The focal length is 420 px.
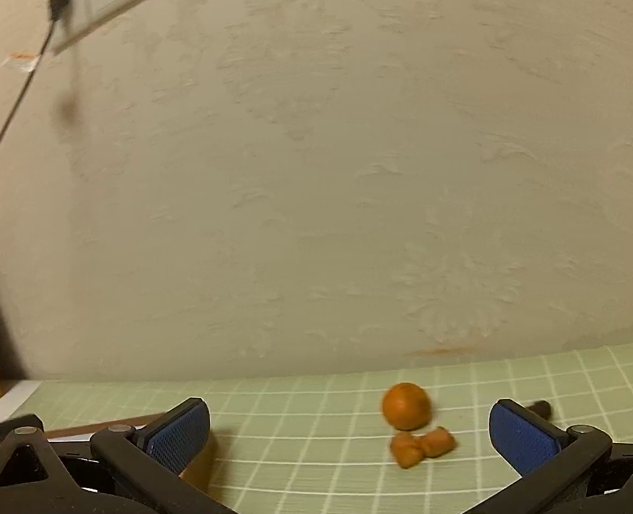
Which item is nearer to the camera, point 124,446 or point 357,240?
point 124,446

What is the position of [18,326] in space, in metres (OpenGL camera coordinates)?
(-0.562, -0.112, -0.653)

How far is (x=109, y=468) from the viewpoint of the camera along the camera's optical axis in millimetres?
73

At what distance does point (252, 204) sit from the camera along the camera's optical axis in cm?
46.1

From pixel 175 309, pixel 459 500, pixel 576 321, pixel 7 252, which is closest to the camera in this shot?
pixel 459 500

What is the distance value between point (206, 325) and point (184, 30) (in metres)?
0.359

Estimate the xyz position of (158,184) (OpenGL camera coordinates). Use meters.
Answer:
(-0.189, 0.089, -0.486)

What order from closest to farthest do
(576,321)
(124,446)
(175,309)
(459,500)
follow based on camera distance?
1. (124,446)
2. (459,500)
3. (576,321)
4. (175,309)

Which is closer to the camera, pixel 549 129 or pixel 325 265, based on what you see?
pixel 549 129

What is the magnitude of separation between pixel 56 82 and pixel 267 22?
1.060 ft

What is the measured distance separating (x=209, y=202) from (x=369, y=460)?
32.0 centimetres

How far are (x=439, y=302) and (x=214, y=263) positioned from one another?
0.258 m

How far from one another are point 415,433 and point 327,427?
8.4 cm

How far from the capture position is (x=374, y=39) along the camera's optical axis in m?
0.377

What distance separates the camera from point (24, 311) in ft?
2.075

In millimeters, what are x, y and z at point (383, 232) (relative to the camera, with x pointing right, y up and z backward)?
(68, 25, -431)

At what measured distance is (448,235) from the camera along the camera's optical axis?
1.355 ft

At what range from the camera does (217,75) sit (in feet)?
1.406

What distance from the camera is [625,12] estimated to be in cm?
28.9

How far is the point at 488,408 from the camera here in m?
0.341

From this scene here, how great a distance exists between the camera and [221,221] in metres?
0.478

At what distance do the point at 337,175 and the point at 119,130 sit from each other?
28.2 centimetres

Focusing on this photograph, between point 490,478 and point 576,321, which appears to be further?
point 576,321
